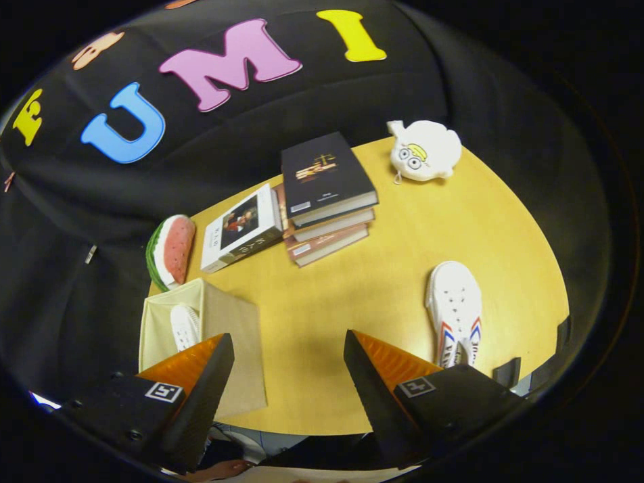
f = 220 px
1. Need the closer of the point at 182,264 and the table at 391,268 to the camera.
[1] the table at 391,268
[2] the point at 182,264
1
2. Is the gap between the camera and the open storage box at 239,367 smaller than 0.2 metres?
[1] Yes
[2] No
2
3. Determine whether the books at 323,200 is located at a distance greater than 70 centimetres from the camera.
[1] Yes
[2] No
2
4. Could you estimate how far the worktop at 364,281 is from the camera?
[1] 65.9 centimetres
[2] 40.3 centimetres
2
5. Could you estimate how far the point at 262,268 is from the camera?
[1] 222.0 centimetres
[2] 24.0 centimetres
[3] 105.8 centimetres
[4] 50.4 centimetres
4
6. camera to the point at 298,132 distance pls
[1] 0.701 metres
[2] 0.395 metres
1
